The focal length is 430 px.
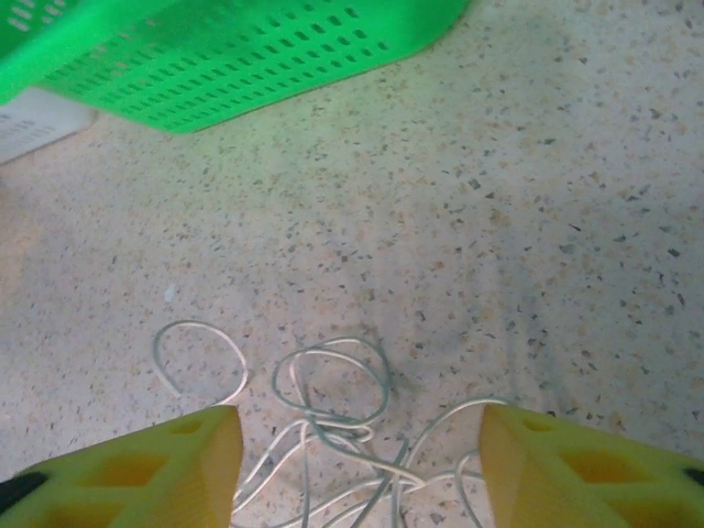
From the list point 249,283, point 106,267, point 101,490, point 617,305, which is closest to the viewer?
point 101,490

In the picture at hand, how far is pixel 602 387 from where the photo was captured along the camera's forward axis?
0.399ft

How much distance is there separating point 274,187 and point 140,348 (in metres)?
0.114

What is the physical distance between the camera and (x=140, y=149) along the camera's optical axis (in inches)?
11.12

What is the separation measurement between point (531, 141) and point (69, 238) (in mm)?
303

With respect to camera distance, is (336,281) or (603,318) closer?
(603,318)

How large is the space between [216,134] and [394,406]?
18.1 centimetres

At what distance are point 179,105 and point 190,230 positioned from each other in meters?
0.064

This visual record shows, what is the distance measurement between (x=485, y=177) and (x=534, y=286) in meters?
0.044

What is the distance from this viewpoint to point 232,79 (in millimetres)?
188

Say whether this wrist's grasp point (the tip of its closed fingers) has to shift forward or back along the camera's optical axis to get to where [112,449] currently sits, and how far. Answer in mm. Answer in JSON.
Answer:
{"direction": "back", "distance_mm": 20}

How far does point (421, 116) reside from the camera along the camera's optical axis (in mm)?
176

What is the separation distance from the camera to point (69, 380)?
0.841 feet

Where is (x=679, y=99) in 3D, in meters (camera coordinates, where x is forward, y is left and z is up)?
(0.130, -0.099, 0.052)

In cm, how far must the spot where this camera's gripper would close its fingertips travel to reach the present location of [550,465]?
4.0

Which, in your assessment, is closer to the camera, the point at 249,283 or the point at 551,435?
the point at 551,435

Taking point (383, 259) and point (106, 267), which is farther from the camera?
point (106, 267)

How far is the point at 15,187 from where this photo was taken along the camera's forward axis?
0.372 meters

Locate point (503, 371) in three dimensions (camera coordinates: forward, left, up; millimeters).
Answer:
(136, -47, -33)

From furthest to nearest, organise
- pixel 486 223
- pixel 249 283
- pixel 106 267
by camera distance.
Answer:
pixel 106 267
pixel 249 283
pixel 486 223

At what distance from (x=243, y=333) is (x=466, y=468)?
0.110 metres

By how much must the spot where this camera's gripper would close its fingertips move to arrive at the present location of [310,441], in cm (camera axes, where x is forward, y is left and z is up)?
(7.1, 1.8, -3.2)

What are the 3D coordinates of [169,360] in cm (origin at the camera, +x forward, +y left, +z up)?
(21.6, 9.2, -4.6)

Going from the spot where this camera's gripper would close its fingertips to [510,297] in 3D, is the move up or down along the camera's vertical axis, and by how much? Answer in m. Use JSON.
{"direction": "up", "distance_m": 0.025}

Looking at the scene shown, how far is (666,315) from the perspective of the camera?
0.388 ft

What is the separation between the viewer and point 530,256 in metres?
0.141

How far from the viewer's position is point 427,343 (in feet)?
0.496
